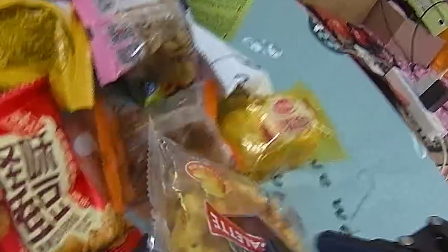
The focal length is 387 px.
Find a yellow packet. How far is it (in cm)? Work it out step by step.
Location: (282, 130)
Opposite edges: (269, 95), (290, 169)
Size in pixels = sqrt((290 - 269)^2 + (169 - 95)^2) = 77 px
True size ≈ 4.7 cm
Distance from the camera = focal length * true size / size in pixels = 387 * 4.7 / 77 = 23.6 cm
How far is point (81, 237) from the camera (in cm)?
13.8
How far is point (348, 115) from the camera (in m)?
0.368
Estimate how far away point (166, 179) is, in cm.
13.4
